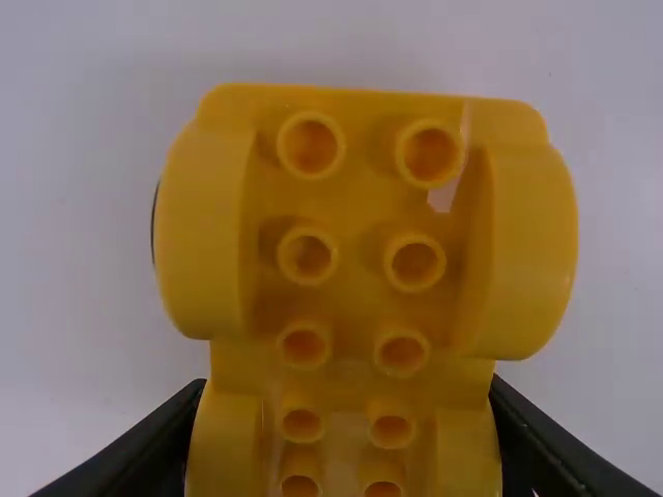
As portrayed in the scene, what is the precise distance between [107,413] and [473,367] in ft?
0.395

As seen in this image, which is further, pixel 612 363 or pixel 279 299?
pixel 612 363

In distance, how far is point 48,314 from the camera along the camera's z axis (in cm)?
12.1

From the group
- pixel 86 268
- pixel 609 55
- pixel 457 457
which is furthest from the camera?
pixel 86 268

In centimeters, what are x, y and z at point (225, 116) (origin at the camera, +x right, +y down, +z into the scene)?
(-1.8, -2.1, 6.3)

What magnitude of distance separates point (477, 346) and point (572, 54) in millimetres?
75

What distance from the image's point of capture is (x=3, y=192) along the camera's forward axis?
110mm

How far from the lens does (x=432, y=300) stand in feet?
0.223

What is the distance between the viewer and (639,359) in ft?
0.378

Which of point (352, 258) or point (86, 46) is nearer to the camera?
point (352, 258)

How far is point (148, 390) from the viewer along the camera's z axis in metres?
0.127

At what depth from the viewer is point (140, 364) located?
0.409 ft

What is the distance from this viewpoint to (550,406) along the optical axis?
0.121 meters

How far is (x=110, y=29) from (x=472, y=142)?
0.295ft

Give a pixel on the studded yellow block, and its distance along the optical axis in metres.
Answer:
(357, 259), 0.066 metres

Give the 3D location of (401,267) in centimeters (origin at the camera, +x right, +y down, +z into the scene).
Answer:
(1.0, 0.2, 6.5)

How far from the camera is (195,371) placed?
0.124 metres

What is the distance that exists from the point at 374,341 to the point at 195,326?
2.9 centimetres
